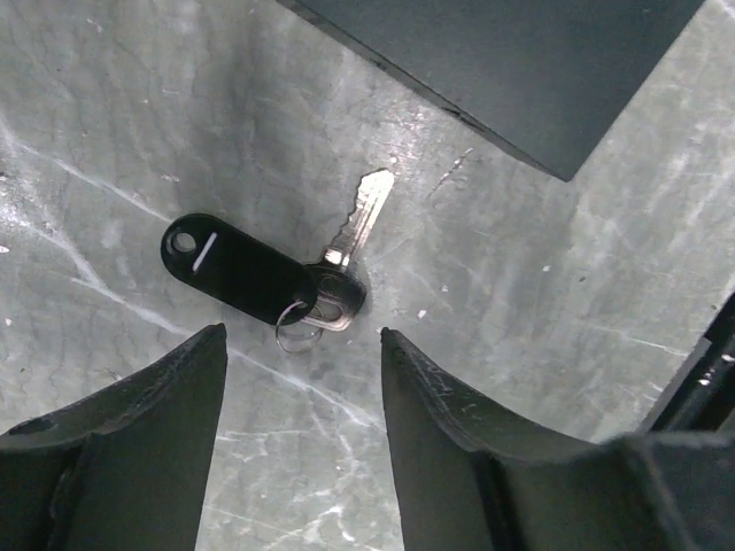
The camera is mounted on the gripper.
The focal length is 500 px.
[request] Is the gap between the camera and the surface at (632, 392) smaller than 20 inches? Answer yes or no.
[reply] yes
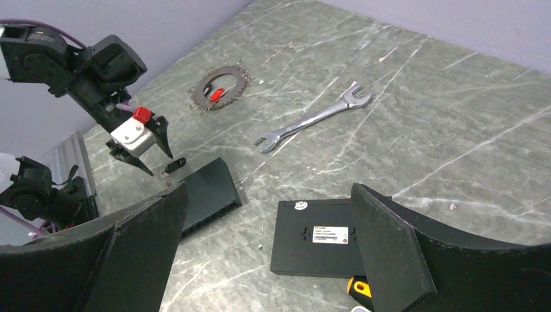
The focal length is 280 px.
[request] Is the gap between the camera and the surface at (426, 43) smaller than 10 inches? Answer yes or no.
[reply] no
